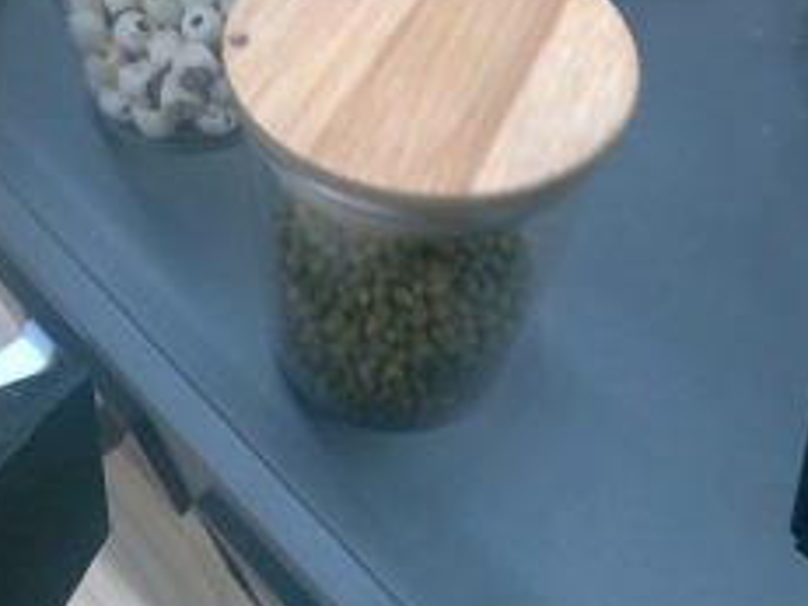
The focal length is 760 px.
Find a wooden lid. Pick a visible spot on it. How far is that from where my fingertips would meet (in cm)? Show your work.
Where the fingertips would meet: at (444, 387), depth ≈ 11.2 cm
Wooden lid: at (473, 124), depth ≈ 11.5 cm
Ahead = object depth − fingertip depth = 11.5 − 11.2 = 0.3 cm
Right of the fingertips ≈ 0.5 cm
Down from the fingertips ≈ -4.0 cm
Distance = √(ahead² + right² + down²) = √(0.3² + 0.5² + (-4.0)²) = 4.0 cm
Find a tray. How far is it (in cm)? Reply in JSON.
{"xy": [540, 572], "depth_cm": 16.7}
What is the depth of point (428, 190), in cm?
10.9
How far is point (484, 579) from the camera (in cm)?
16.5
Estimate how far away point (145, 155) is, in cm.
21.7
